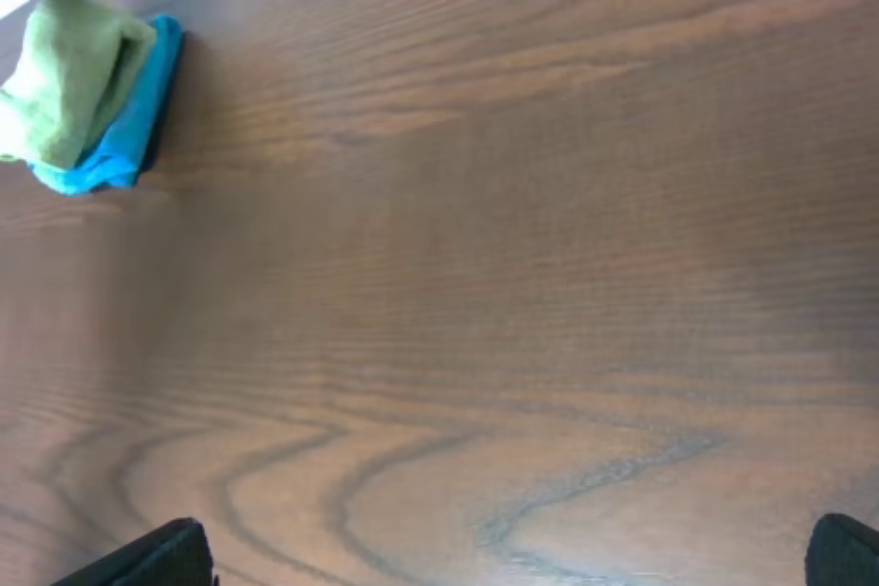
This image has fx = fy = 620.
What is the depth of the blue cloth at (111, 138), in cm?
54.0
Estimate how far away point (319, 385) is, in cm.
35.1
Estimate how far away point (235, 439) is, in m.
0.38
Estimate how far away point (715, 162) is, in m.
0.27
